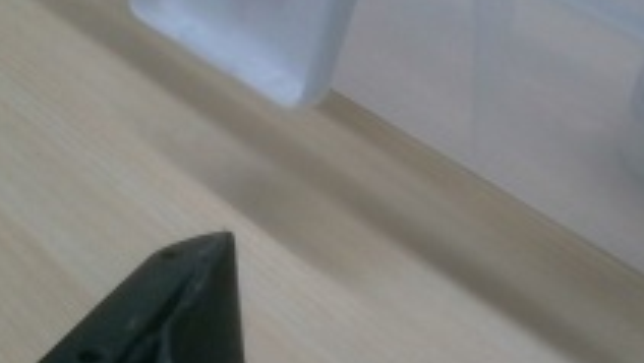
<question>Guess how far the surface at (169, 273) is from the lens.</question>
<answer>Its depth is about 3.4 in.</answer>
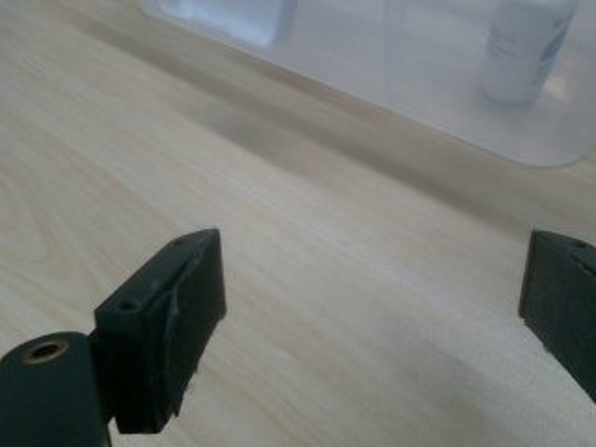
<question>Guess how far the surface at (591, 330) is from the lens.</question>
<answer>Its depth is about 2.8 in.</answer>
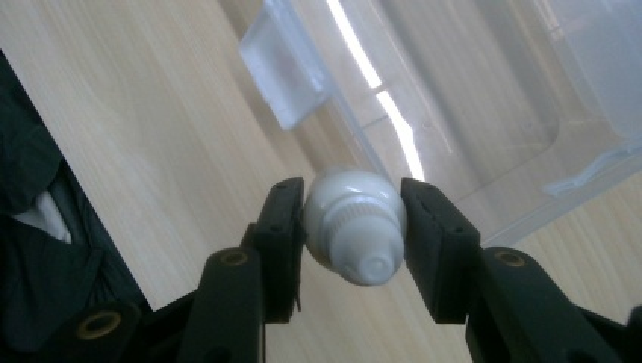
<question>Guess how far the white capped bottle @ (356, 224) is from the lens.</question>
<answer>Its depth is about 3.0 in.</answer>
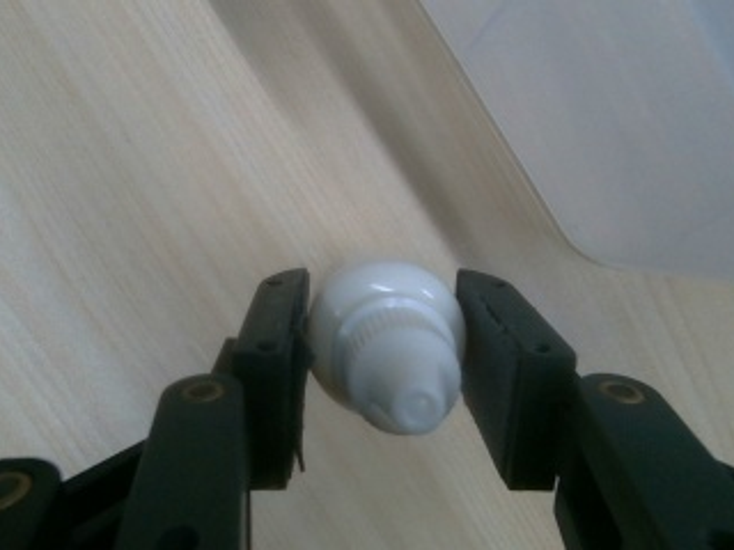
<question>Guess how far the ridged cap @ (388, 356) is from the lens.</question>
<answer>Its depth is about 3.0 in.</answer>
